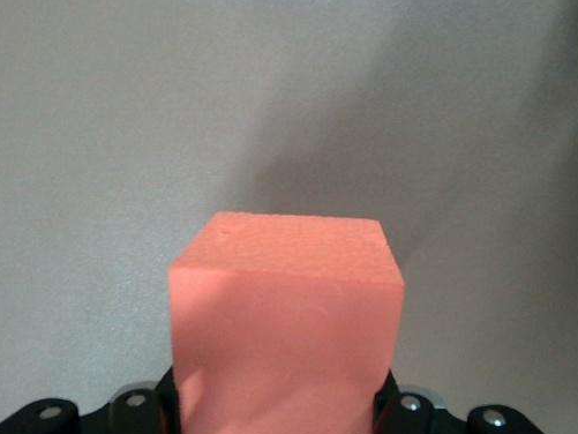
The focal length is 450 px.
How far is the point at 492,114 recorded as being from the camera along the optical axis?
20.1 cm

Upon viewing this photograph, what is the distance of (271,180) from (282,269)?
10.4cm

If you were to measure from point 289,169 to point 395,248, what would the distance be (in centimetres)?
6.4

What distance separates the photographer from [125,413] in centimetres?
11.1

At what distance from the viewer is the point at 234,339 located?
0.113 metres

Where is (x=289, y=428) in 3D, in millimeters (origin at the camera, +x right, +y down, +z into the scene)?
(0, 57, 121)

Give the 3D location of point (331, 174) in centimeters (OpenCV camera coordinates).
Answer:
(2.0, -2.0, 20.8)

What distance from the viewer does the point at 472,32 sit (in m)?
0.194

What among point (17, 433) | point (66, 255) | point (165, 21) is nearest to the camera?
point (17, 433)

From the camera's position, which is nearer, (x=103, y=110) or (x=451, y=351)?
(x=103, y=110)

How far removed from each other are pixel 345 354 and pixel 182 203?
0.124 m

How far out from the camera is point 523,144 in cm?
20.3

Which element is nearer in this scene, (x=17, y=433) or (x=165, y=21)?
(x=17, y=433)

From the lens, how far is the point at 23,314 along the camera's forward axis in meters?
0.224

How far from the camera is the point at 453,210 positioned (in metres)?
0.210

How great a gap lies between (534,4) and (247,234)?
16.8 centimetres

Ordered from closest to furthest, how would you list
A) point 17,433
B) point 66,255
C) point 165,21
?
point 17,433
point 165,21
point 66,255

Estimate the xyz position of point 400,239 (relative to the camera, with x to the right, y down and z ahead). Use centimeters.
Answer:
(5.4, 1.1, 21.3)

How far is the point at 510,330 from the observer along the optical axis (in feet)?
0.728

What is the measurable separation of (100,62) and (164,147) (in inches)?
1.79

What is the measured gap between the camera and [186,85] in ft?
0.660

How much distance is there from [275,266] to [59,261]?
0.150m

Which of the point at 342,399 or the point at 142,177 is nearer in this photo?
the point at 342,399
